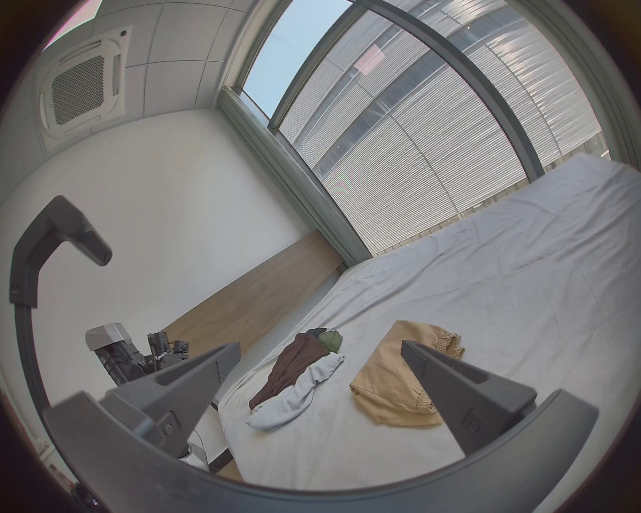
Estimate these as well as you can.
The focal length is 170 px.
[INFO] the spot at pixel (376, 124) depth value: 0.993 m
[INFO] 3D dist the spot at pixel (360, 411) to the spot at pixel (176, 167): 1.869 m
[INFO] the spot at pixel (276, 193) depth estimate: 1.583 m
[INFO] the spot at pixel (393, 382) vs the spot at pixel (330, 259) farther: the spot at pixel (330, 259)
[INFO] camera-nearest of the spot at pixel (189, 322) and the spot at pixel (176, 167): the spot at pixel (189, 322)
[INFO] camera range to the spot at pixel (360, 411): 0.322 m
